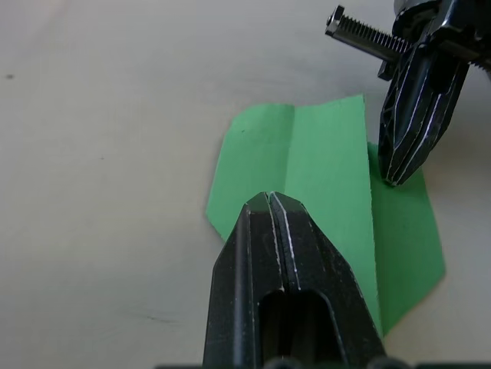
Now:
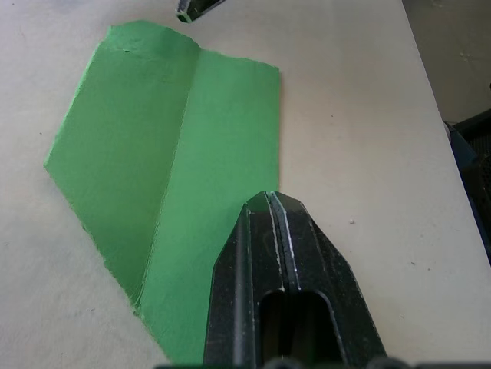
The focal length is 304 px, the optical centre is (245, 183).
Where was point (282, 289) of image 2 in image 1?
on the gripper
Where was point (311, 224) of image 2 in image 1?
on the gripper
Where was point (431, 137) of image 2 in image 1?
out of view
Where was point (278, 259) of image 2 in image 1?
on the gripper
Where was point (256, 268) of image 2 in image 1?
on the gripper
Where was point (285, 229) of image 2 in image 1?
on the gripper
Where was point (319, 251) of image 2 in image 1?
on the gripper
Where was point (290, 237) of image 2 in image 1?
on the gripper
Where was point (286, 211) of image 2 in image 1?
on the gripper
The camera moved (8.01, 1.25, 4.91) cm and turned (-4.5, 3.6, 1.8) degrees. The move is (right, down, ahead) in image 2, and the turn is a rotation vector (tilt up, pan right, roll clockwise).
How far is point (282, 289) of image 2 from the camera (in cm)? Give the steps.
Same point in image 1: it moves with the camera, so can't triangulate
Depth ≈ 5.8 cm
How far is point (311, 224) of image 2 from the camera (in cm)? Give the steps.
Same point in image 1: it moves with the camera, so can't triangulate
Depth ≈ 7.2 cm
